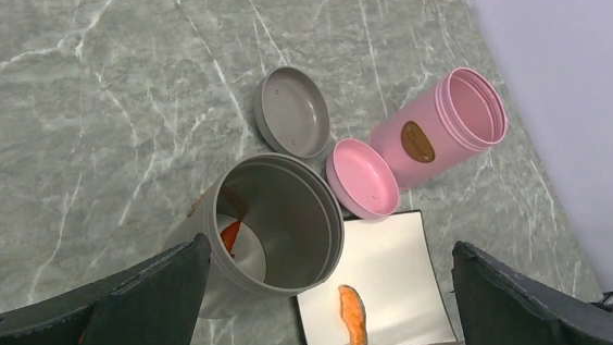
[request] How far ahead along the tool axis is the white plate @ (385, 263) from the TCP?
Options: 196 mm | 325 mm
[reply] 196 mm
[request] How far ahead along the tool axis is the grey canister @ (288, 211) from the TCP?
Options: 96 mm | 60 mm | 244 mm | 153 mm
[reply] 153 mm
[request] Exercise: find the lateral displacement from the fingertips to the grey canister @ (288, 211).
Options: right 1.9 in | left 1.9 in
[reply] left 1.9 in
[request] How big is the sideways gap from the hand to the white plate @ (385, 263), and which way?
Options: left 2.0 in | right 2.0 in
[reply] right 2.0 in
